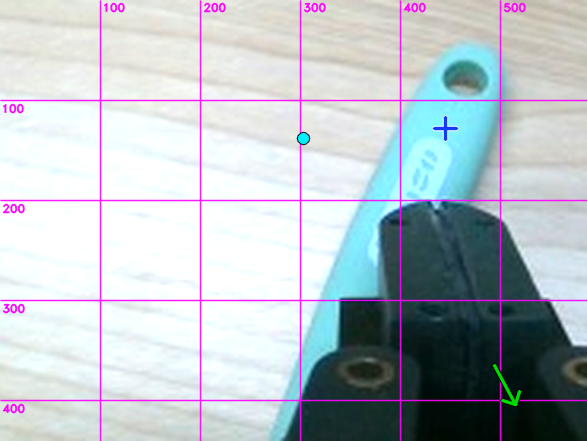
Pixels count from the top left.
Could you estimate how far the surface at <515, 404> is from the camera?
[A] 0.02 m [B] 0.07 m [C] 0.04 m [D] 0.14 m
B
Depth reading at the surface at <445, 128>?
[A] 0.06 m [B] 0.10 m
B
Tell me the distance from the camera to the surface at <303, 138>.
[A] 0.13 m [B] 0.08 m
A
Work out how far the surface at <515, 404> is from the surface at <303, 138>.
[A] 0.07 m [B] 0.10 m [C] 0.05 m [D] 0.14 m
A
